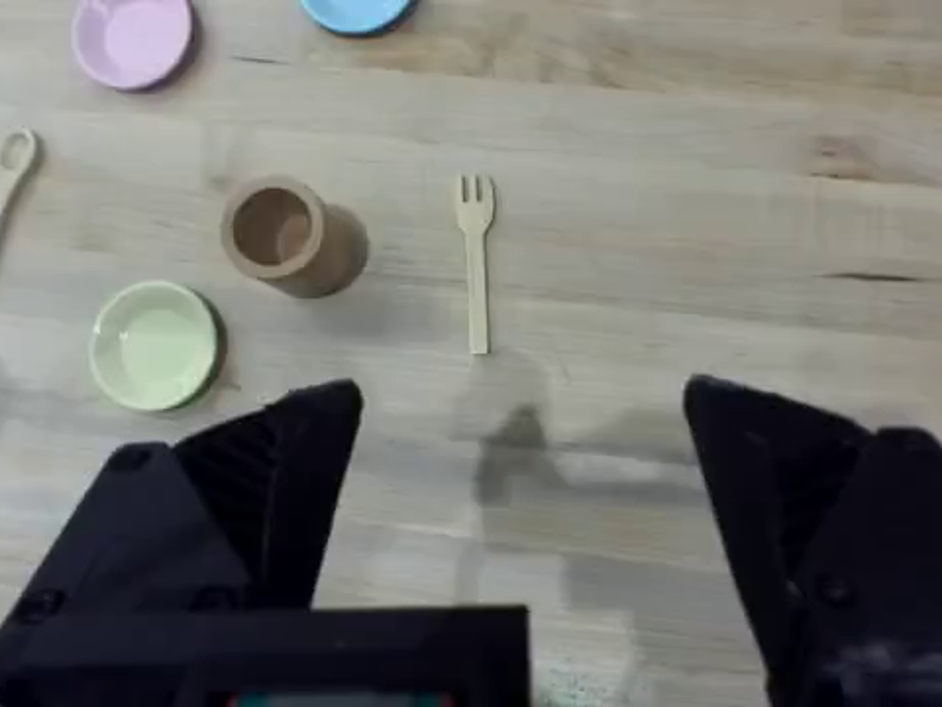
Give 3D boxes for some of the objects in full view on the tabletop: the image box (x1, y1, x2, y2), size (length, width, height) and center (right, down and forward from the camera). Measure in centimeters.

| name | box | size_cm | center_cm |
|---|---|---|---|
| brown wooden cup | [222, 177, 367, 299] | [6.7, 5.6, 5.6] | [-9.9, -6.3, 42.3] |

